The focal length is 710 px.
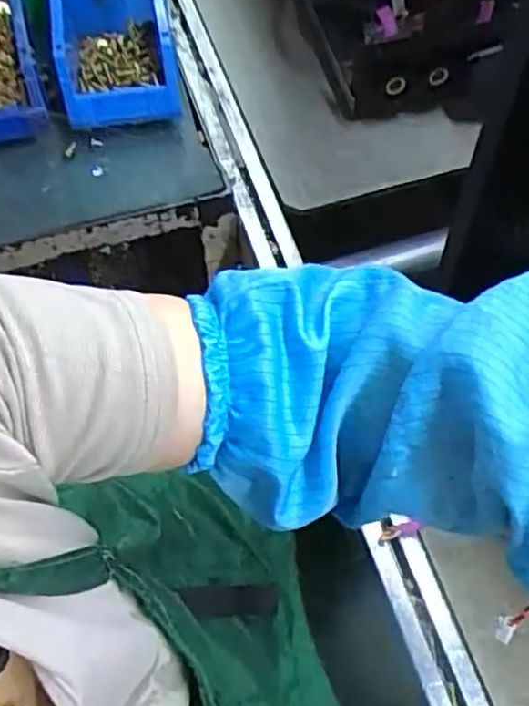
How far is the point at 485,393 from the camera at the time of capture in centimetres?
23.9

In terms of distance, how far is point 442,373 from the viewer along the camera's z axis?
0.254 metres

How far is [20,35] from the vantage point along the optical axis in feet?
2.183

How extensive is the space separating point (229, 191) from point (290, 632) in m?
0.419

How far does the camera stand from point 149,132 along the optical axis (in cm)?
69.3

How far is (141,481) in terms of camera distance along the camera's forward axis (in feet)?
1.974

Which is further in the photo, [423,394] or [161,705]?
[161,705]

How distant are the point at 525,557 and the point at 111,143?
1.871 feet

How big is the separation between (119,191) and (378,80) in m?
0.274

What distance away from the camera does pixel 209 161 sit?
68.8 centimetres

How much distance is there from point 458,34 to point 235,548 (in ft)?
1.791

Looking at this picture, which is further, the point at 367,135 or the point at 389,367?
the point at 367,135

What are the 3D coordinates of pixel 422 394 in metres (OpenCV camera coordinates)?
(0.059, 0.016, 0.261)

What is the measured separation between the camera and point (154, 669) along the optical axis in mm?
293

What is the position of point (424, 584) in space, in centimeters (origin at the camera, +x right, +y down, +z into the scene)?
(12.2, 17.5, 53.0)

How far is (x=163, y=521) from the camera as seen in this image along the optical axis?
583 mm

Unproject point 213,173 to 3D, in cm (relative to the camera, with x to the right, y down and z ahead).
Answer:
(-4.7, -16.9, 68.0)

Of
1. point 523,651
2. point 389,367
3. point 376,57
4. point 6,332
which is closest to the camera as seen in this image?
point 6,332

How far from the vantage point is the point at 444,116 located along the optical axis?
0.745 metres

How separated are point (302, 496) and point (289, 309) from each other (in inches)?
3.15

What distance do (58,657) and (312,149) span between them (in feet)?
1.983

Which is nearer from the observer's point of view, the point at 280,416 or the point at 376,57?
the point at 280,416

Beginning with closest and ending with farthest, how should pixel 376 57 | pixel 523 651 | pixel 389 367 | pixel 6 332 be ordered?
pixel 6 332
pixel 389 367
pixel 523 651
pixel 376 57
